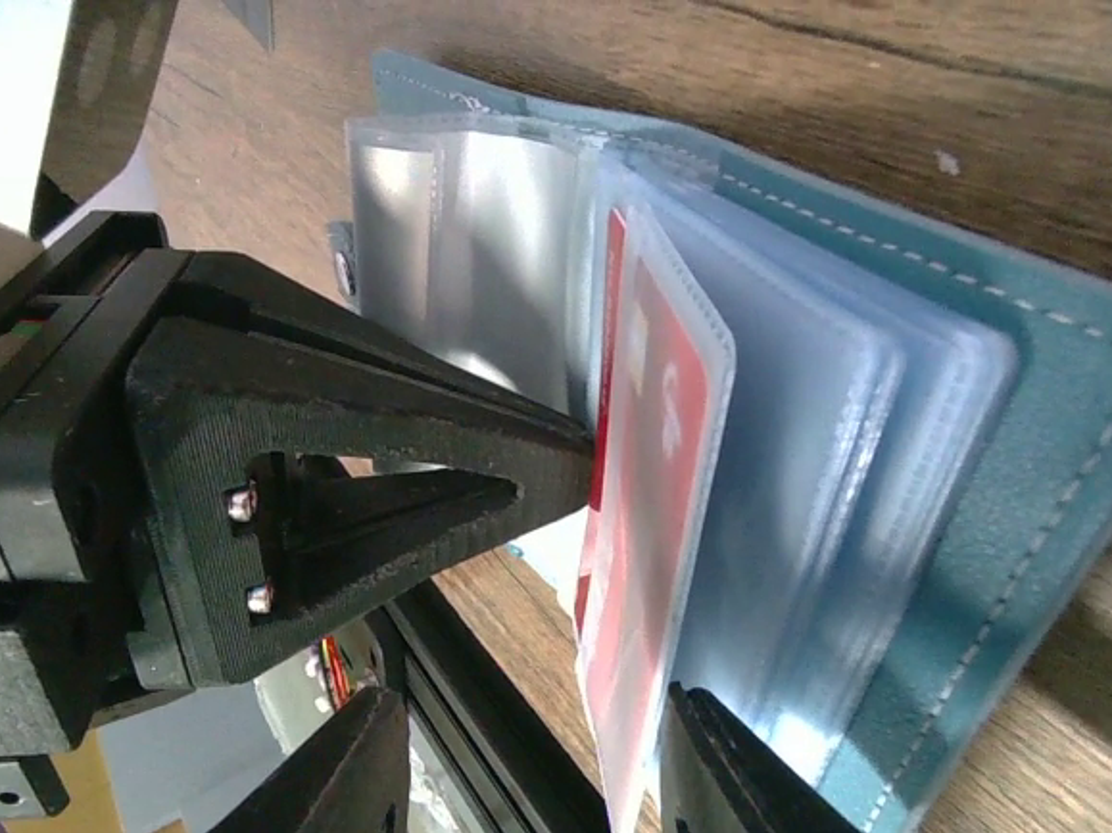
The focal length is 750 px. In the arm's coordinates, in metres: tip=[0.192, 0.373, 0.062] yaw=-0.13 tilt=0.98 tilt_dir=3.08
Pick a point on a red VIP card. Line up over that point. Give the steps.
Red VIP card: pixel (669, 365)
Spot straight below the gripper: (651, 670)
Gap right in the image ≈ -0.005 m (measured parallel to the ground, though from here the point appears right of the landing spot)
Gap up in the image ≈ 0.044 m
Image right, in the arm's axes = (cos(yaw), sin(yaw)) = (cos(-0.13), sin(-0.13)) = (0.992, -0.130)
Image up, in the arm's axes = (-sin(yaw), cos(yaw)) = (0.130, 0.992)
Move = gap right × image right + gap up × image up = -0.005 × (0.992, -0.130) + 0.044 × (0.130, 0.992) = (0.001, 0.044) m
New position = tip + move = (0.192, 0.373) + (0.001, 0.044) = (0.193, 0.417) m
Length of the move = √(0.001² + 0.044²) = 0.044 m
Already lined up (within 0.02 m)? 0.044 ≥ 0.02, so no
